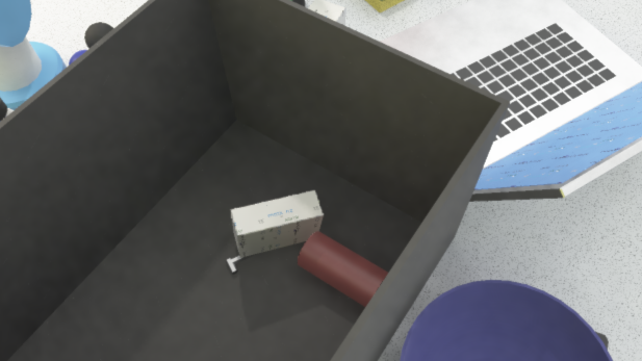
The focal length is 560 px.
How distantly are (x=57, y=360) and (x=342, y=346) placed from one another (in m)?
0.350

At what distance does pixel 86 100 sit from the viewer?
18.32 inches

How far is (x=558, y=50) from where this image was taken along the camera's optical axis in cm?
72.5

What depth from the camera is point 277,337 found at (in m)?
0.538

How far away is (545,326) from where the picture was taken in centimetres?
50.7

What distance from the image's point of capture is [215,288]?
1.861ft

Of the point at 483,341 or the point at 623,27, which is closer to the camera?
the point at 483,341

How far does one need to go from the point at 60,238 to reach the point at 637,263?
575 millimetres

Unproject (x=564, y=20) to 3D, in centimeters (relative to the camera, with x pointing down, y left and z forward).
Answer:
(-21.5, -32.8, 75.6)

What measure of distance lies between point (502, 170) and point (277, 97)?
0.244 m

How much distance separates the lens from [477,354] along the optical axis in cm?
52.3

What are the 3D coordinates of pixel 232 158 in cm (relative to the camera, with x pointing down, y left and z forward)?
(-2.5, 10.3, 65.5)

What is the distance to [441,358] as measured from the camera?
1.693 feet

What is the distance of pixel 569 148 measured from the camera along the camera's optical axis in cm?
51.7

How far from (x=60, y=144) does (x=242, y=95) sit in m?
0.221

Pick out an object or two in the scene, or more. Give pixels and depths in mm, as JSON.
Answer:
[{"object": "laptop", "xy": [570, 87], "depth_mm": 690}, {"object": "cylinder", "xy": [340, 267], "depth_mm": 534}]
